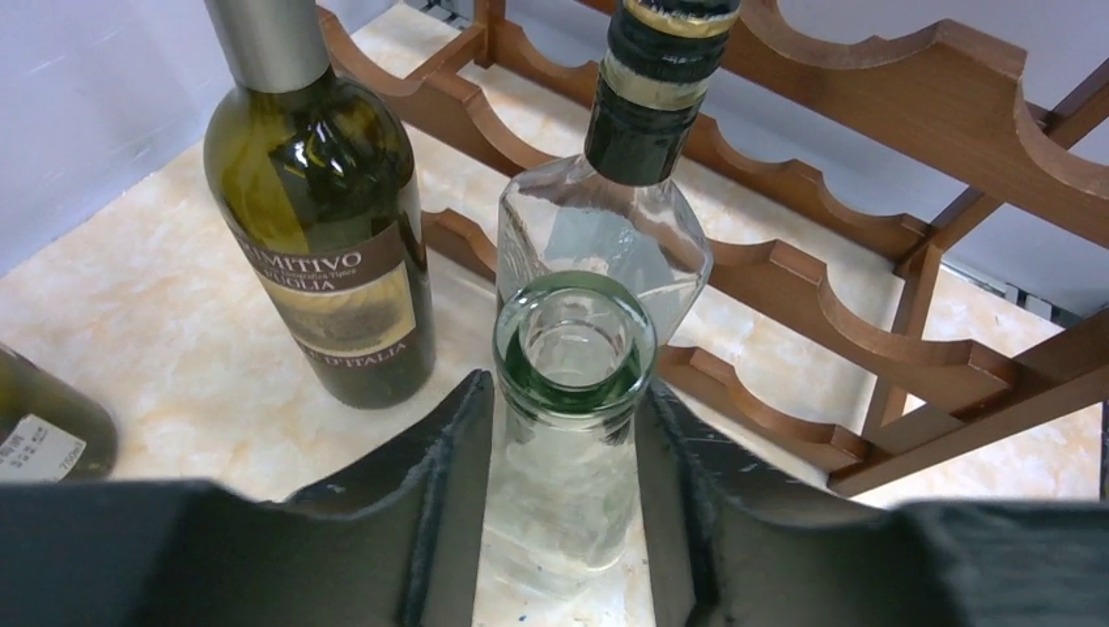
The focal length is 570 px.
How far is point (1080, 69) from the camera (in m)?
0.394
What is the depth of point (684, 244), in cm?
19.4
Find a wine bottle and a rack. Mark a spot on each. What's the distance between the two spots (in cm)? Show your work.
Wine bottle: pixel (310, 163), depth ≈ 18.6 cm
Rack: pixel (914, 88), depth ≈ 17.3 cm
Gap in the image plane ≈ 19.3 cm
Depth gap = 18.6 − 17.3 = 1.3 cm
Straight-line distance = √(gap in the image plane² + depth gap²) = √(19.3² + 1.3²) = 19.3 cm
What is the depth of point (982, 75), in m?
0.162
